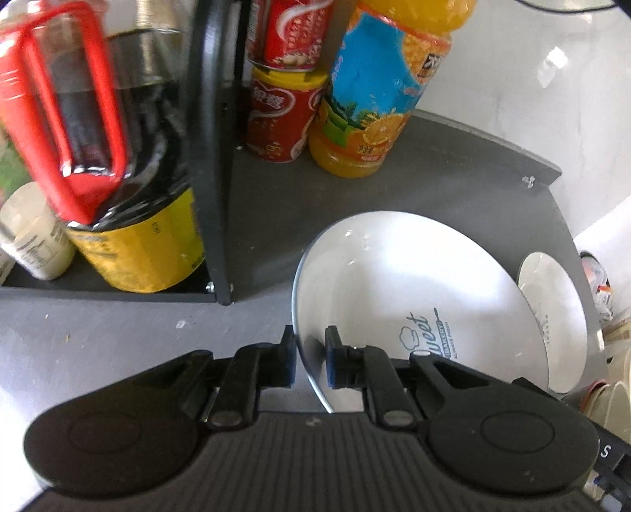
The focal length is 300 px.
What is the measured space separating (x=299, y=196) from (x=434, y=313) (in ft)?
0.508

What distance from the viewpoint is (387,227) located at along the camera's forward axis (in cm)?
19.3

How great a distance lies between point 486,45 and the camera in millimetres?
209

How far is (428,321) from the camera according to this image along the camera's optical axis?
7.09 inches

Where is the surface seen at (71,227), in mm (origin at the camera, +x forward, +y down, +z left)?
(103, -17, 111)

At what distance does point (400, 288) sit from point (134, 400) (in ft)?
0.537

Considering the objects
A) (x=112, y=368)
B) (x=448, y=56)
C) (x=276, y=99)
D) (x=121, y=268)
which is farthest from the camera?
(x=448, y=56)

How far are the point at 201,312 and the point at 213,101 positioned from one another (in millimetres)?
164

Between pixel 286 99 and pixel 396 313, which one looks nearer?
pixel 396 313

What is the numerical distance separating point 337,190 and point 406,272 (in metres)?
0.123

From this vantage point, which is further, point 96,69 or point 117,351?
point 117,351

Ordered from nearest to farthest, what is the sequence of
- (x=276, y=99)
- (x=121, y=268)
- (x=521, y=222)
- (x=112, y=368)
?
1. (x=121, y=268)
2. (x=112, y=368)
3. (x=276, y=99)
4. (x=521, y=222)

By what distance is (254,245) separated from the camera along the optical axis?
232mm

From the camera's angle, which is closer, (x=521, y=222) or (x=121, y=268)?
(x=121, y=268)

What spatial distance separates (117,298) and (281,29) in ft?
0.736

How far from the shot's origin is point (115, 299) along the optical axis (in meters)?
0.180

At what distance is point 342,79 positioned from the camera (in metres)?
0.197

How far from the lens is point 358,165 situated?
264 millimetres

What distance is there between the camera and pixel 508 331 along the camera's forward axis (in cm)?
17.4

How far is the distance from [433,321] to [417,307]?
1.5cm

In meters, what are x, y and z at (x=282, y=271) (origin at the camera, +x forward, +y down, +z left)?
(0.227, 0.005, 0.022)

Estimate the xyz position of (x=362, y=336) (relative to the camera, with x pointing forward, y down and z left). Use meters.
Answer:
(0.169, 0.043, -0.030)

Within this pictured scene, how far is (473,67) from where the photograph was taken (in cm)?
23.9
